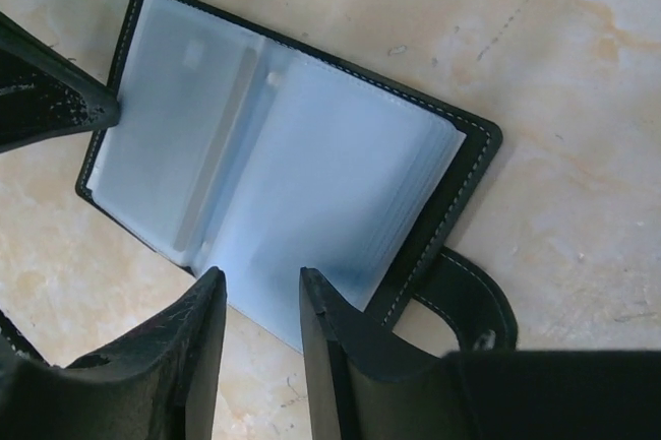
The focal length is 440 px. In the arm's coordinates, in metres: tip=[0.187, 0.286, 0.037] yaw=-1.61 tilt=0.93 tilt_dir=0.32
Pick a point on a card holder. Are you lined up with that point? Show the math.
Card holder: at (277, 166)
Spot straight below the gripper: (281, 270)
Gap right in the image ≈ -0.001 m
Gap up in the image ≈ 0.038 m
Image right, in the arm's axes = (cos(yaw), sin(yaw)) = (cos(-1.61), sin(-1.61)) = (-0.039, -0.999)
Image up, in the arm's axes = (-sin(yaw), cos(yaw)) = (0.999, -0.039)
Move = gap right × image right + gap up × image up = -0.001 × (-0.039, -0.999) + 0.038 × (0.999, -0.039) = (0.038, 0.000) m
Target = tip + move = (0.187, 0.286) + (0.038, 0.000) = (0.225, 0.286) m
Distance to move = √(0.038² + 0.000²) = 0.038 m
Lined up (within 0.02 m)? 0.038 ≥ 0.02, so no
